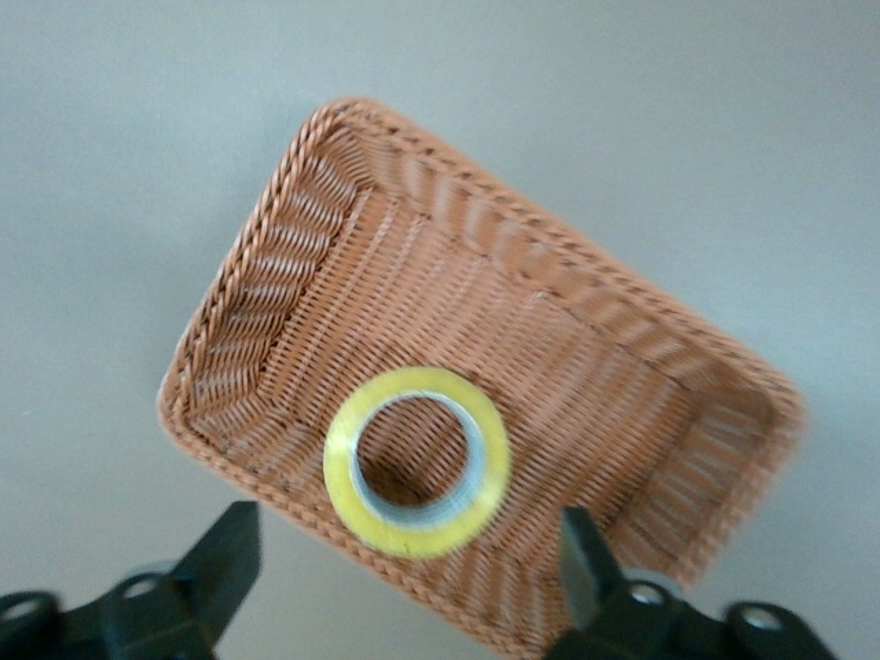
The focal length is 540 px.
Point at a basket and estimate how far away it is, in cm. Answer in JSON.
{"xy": [380, 257], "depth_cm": 32.0}
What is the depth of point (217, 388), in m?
0.305
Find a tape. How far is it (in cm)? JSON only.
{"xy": [417, 532], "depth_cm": 29.2}
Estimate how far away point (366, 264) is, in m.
0.321
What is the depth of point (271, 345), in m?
0.331
